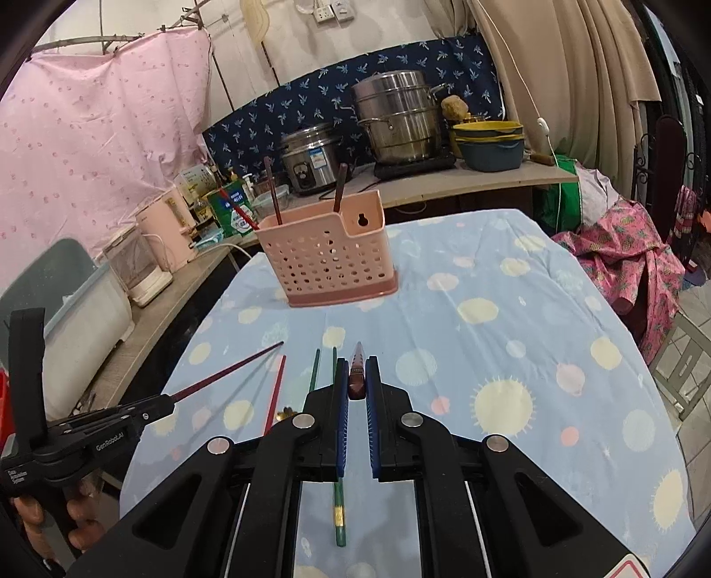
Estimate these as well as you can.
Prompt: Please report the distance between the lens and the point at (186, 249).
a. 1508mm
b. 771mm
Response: b.

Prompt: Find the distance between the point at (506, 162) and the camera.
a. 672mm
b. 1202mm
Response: a.

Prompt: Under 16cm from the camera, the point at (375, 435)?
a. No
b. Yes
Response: b.

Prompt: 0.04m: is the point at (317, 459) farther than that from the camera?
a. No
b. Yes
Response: b.

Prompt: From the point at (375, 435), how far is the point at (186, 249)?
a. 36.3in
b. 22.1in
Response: a.

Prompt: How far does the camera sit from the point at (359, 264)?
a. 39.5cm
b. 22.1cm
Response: a.

